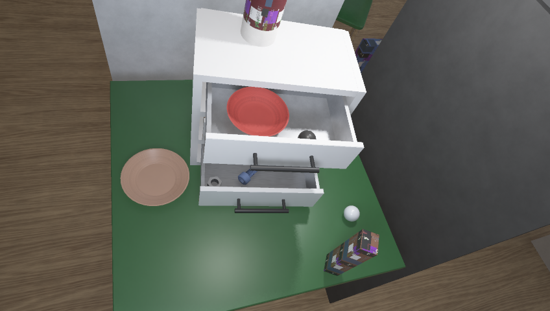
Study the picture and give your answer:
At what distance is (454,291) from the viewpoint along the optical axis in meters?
1.868

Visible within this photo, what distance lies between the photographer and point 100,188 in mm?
1695

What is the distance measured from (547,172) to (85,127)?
2.018 metres

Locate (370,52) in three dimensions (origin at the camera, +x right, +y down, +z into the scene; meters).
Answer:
(0.683, -0.739, 2.338)

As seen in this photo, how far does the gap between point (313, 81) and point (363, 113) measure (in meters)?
0.635

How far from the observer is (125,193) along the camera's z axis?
0.774 metres

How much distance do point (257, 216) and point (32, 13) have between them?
2338 mm

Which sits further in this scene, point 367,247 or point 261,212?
point 261,212

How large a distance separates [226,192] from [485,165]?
62.3cm

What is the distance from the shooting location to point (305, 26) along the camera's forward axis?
2.456 ft

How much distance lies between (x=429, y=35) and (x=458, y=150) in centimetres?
33.1

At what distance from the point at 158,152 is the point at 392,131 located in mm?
742

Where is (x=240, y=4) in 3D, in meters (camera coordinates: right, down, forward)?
(-0.101, -0.448, 0.969)

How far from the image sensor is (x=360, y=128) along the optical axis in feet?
4.168

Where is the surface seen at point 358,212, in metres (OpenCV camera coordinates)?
(0.223, 0.154, 0.877)

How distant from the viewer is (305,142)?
1.967 feet

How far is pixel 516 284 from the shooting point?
1986 millimetres

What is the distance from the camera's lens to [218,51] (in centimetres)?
64.0

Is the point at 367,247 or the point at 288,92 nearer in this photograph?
the point at 367,247

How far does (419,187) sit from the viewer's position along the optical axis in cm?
100.4
